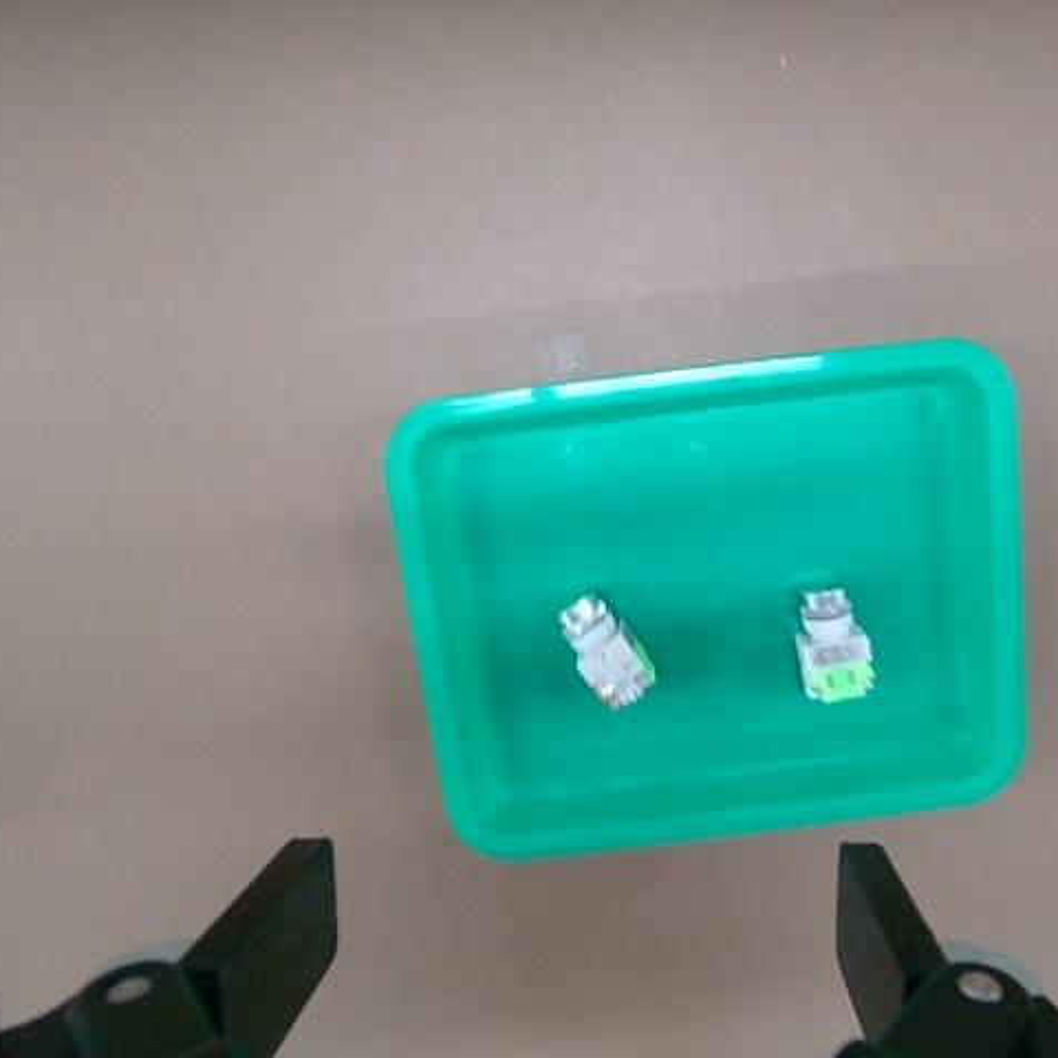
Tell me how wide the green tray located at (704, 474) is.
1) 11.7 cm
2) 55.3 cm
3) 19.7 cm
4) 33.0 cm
4)
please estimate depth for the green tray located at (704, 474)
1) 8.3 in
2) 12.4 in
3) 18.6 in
3)
